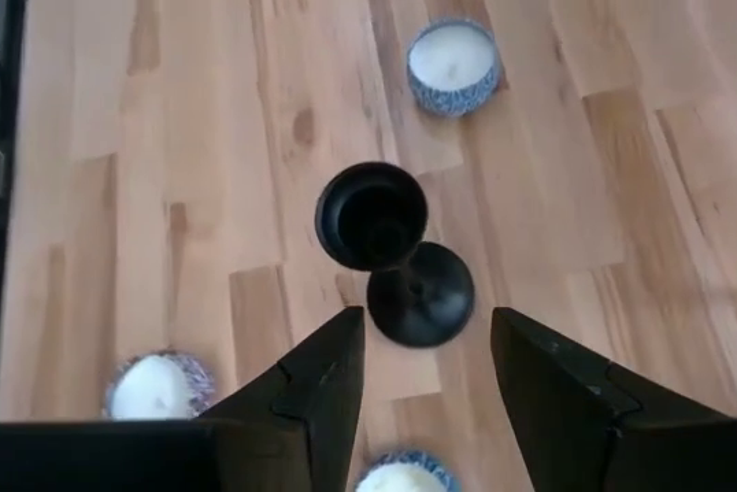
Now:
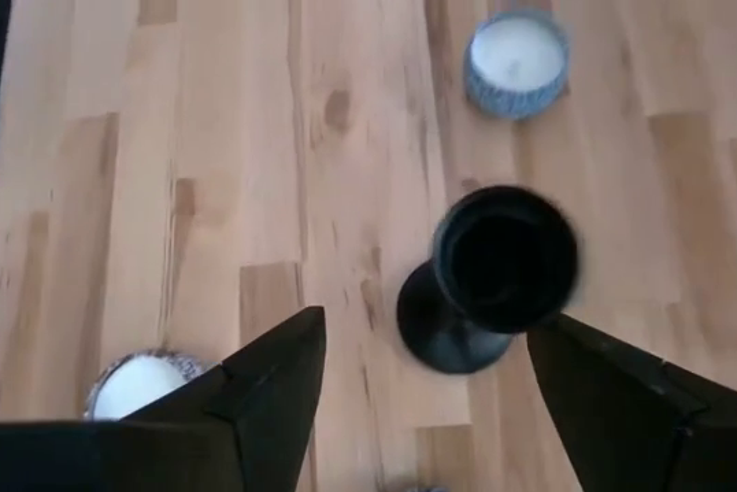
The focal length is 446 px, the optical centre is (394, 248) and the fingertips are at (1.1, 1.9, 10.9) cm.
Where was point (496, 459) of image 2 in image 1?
[467, 422]
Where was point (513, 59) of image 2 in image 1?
[450, 62]
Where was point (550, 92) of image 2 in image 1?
[483, 87]
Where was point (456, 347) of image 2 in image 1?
[421, 322]
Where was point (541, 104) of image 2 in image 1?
[478, 99]
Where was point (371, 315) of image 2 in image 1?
[346, 304]
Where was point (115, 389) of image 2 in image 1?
[130, 388]
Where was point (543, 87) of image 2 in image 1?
[476, 82]
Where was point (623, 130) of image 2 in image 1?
[560, 113]
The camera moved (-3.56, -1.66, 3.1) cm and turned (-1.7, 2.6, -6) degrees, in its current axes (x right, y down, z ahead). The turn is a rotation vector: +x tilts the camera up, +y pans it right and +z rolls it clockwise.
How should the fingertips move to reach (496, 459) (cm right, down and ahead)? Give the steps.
Match in image 1: (467, 422)
Lens distortion: small
Without the rotation = (467, 422) rotated by (1.7, -2.6, 6) degrees = (428, 412)
Shift in x = 428 - 496 = -68 px
Pixels from centre = 428 - 394 = 34 px
Depth = (focal length · move right - pixels from centre · move ahead) / shift = (446 · (-3.56) - 34 · 3.1) / (-68) = (-1587.76 - 105.4) / (-68) = -1693.16 / (-68) = 24.9 cm
Right of the camera = (x - centre x) · depth / focal length = (496 - 394) · 24.9 / 446 = 5.7 cm
Down from the camera = (y - centre y) · depth / focal length = (459 - 248) · 24.9 / 446 = 11.8 cm
Offset = (right, down, depth) - fingertips = (5.7, 11.8, 24.9) - (1.1, 1.9, 10.9) = (4.6, 9.9, 14.0) cm
Between the fingers? no
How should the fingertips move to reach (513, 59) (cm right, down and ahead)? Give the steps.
Match in image 1: (450, 62)
Lens distortion: small
Without the rotation = (450, 62) rotated by (1.7, -2.6, 6) degrees = (450, 53)
Shift in x = 450 - 513 = -63 px
Pixels from centre = 450 - 394 = 56 px
Depth = (focal length · move right - pixels from centre · move ahead) / shift = (446 · (-3.56) - 56 · 3.1) / (-63) = (-1587.76 - 173.6) / (-63) = -1761.36 / (-63) = 28.0 cm
Right of the camera = (x - centre x) · depth / focal length = (513 - 394) · 28.0 / 446 = 7.5 cm
Down from the camera = (y - centre y) · depth / focal length = (59 - 248) · 28.0 / 446 = -11.9 cm
Offset = (right, down, depth) - fingertips = (7.5, -11.9, 28.0) - (1.1, 1.9, 10.9) = (6.4, -13.8, 17.1) cm
Between the fingers? no
